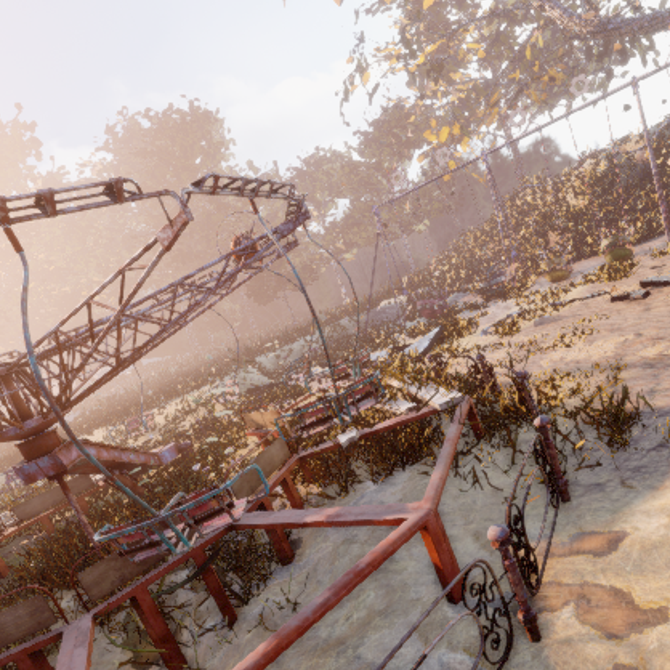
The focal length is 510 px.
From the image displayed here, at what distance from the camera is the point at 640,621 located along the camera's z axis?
3.29 m

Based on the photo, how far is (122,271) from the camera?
17.5 ft

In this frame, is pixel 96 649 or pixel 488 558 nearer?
pixel 488 558

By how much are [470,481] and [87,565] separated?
612 centimetres

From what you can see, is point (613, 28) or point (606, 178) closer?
point (606, 178)

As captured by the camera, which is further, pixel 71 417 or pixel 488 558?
pixel 71 417

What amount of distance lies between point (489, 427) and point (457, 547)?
2531mm

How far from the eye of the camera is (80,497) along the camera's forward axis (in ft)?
35.8

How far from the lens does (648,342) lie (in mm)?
8368

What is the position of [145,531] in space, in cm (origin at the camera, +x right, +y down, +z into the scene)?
(-144, 153, 387)

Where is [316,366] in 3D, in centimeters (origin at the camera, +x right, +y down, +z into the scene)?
(-78, 165, 2448)

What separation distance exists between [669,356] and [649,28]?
1137 inches

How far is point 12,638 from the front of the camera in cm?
475

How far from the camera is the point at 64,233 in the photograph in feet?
218

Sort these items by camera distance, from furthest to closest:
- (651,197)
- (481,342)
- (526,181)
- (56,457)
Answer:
(526,181) > (651,197) > (481,342) > (56,457)

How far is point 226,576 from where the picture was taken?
607cm

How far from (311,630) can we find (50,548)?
24.3ft

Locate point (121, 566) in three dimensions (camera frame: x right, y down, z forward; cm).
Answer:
(-217, 239, 513)

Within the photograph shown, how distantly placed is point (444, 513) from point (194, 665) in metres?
3.30

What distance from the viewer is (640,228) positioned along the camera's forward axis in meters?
23.1

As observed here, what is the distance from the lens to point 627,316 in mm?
10524

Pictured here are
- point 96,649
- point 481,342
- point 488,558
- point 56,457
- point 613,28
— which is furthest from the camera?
point 613,28

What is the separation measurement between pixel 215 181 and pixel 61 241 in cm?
6949
